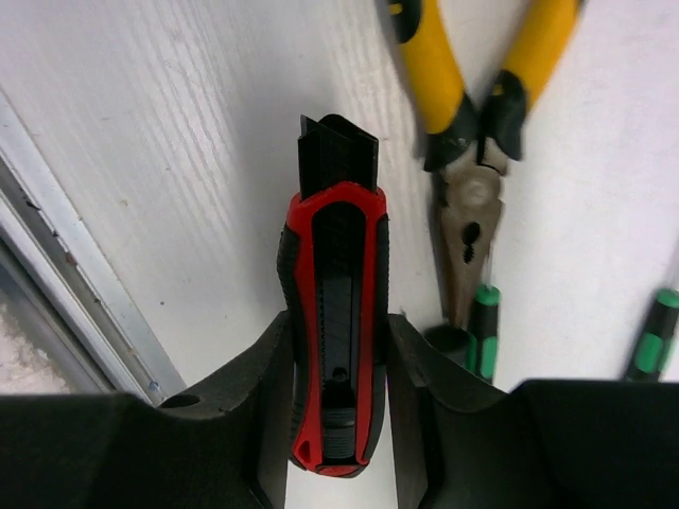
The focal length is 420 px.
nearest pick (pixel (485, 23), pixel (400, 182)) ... pixel (485, 23)
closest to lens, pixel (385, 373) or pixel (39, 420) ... pixel (39, 420)
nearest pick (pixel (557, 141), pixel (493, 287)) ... pixel (557, 141)
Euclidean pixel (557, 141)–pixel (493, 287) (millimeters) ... 58
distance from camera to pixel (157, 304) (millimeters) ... 151
